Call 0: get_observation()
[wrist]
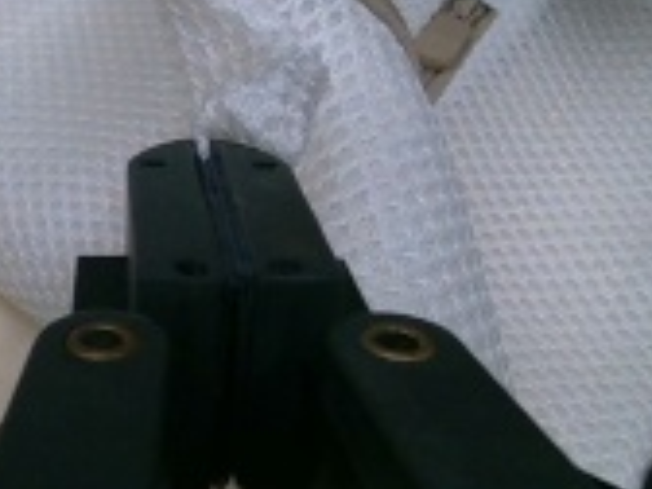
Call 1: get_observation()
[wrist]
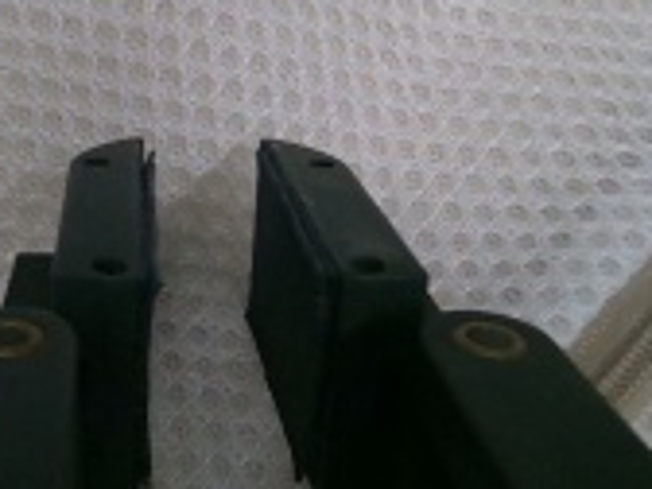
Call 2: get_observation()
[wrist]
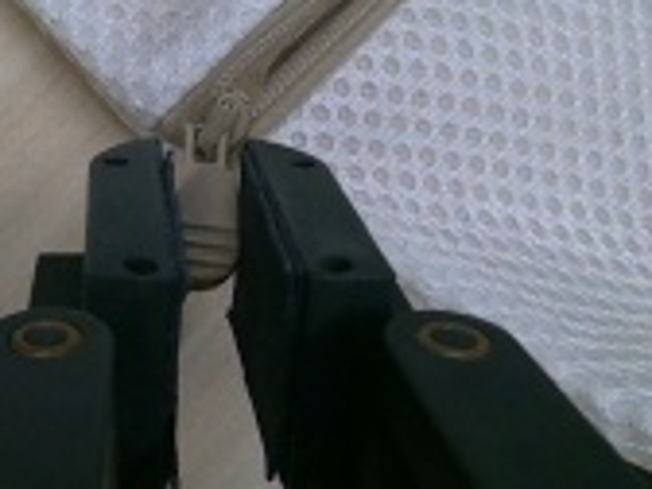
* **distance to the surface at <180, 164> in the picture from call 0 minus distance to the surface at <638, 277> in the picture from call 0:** -0.09 metres
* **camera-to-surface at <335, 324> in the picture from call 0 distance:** 0.08 metres
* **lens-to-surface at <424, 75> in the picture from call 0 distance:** 0.22 metres
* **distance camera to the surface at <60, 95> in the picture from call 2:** 0.13 metres
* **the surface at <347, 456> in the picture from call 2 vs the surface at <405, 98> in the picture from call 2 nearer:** the surface at <347, 456> in the picture from call 2
